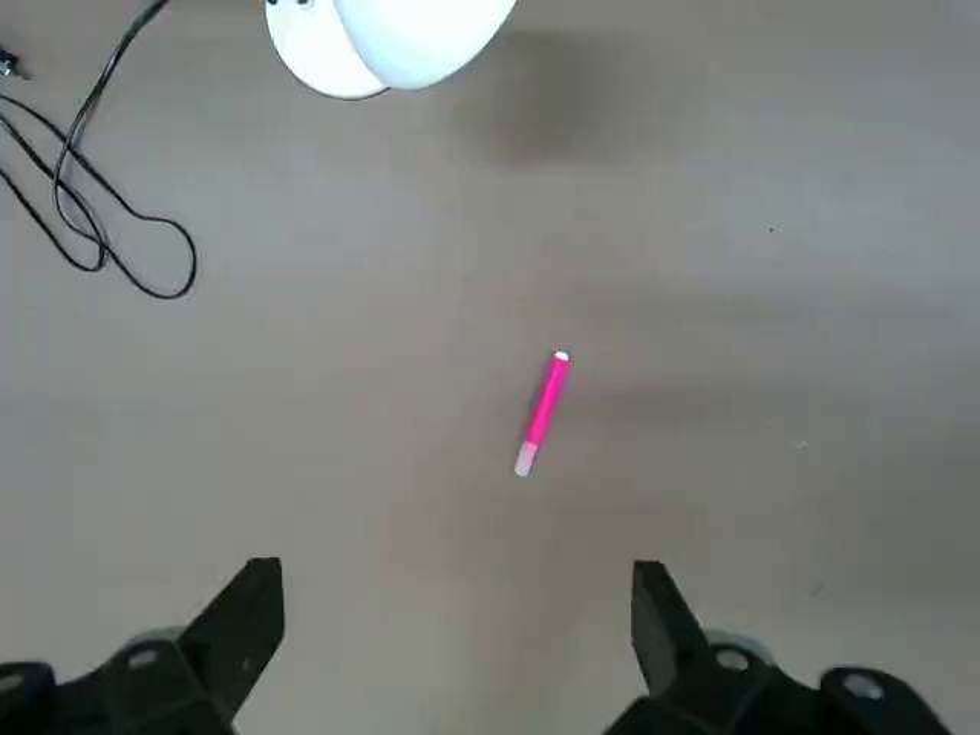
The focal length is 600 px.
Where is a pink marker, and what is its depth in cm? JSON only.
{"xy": [559, 360], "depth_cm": 58.8}
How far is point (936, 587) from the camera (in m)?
0.65
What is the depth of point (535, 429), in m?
0.60
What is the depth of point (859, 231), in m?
0.57
